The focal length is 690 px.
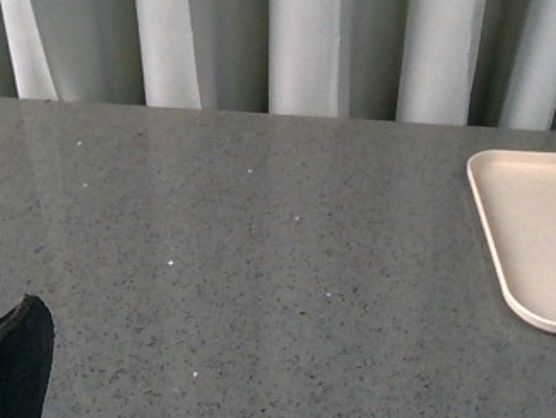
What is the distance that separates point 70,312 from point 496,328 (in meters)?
0.274

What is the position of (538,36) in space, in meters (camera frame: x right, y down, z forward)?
(0.239, -0.159, 0.627)

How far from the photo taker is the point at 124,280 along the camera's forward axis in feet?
1.549

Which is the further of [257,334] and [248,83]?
[248,83]

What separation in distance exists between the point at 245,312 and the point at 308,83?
297 mm

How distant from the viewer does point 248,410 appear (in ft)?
1.258

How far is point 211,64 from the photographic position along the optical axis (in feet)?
2.203

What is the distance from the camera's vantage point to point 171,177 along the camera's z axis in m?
0.587

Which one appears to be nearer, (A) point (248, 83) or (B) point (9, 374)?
(B) point (9, 374)

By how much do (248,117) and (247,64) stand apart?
57 mm

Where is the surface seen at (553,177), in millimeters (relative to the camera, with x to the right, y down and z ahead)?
(240, -28, 599)

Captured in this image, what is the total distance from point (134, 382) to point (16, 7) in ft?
1.334

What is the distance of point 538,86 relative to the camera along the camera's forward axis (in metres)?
0.654

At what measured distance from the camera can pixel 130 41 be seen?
2.278ft

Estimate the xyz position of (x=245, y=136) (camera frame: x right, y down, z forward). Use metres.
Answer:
(-0.031, -0.070, 0.653)

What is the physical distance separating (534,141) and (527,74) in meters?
0.064

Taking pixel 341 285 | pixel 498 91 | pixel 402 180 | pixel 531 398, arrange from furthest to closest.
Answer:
pixel 498 91 > pixel 402 180 > pixel 341 285 > pixel 531 398

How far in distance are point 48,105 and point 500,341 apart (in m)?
0.499

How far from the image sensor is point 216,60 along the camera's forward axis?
0.679 metres

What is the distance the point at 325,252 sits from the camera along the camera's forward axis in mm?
504

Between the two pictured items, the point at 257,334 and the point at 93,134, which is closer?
the point at 257,334

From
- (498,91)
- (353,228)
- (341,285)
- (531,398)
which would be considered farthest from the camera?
(498,91)

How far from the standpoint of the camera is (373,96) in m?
0.704
